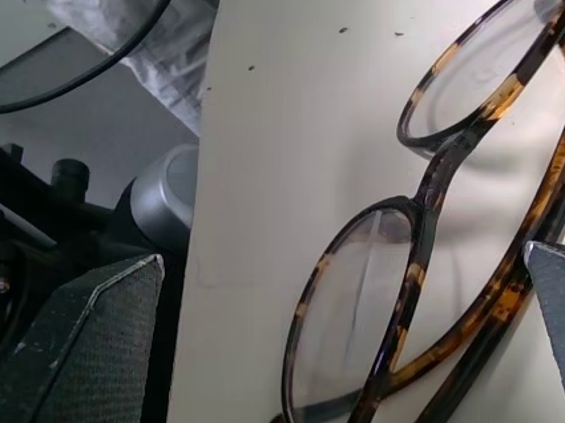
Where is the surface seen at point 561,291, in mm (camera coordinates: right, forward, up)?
(47, 85, -13)

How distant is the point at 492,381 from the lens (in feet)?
0.31

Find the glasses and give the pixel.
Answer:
[461,250]

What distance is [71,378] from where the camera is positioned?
6.5cm

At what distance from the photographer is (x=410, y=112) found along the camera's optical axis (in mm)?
140

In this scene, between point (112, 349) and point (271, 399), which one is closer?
point (112, 349)

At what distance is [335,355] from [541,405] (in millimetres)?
44

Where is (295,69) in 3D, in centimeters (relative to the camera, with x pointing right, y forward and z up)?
(0.5, 17.8, 4.8)

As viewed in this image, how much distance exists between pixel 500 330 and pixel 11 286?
0.740 ft

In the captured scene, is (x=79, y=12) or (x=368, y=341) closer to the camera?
(x=368, y=341)

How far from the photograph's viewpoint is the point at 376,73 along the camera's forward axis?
0.509 feet

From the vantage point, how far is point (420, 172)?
0.13 meters

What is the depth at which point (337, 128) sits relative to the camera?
153 millimetres

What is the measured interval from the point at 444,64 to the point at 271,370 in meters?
0.09

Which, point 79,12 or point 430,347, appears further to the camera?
point 79,12

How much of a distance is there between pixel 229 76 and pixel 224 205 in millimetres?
60

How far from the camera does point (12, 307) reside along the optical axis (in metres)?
0.24

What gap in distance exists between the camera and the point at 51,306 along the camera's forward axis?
7.4cm
